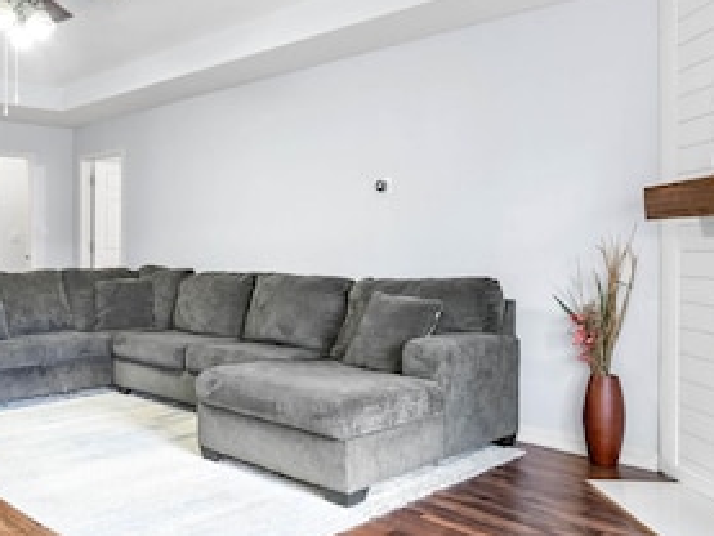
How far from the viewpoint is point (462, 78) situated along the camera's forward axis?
466cm

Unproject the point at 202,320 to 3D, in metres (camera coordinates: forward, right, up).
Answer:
(5.33, -1.16, -0.39)

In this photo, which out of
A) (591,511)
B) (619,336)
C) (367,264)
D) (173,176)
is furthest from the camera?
(173,176)

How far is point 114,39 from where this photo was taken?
18.0 feet

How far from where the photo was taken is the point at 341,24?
451cm

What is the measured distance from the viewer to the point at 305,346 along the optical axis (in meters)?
4.71

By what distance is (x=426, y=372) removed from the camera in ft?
12.2

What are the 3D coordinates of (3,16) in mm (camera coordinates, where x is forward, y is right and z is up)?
(3466, -1797, 1284)

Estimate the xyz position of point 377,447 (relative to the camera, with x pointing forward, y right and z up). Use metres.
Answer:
(3.35, 0.06, -0.78)

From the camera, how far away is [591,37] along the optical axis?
4.21m

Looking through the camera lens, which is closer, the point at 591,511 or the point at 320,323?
the point at 591,511

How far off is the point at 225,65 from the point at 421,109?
59.4 inches

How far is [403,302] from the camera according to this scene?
408 cm

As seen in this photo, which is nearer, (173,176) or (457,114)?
(457,114)

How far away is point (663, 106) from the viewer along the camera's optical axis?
3.94 m

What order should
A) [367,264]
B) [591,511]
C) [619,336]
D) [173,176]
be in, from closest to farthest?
[591,511] < [619,336] < [367,264] < [173,176]

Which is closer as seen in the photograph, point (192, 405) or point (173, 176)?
point (192, 405)

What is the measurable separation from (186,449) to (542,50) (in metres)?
2.94

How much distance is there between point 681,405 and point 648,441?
0.31 m

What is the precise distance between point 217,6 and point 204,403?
2702mm

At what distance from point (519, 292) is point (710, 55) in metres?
1.52

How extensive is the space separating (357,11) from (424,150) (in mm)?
973

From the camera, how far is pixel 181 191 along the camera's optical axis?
6.55 meters
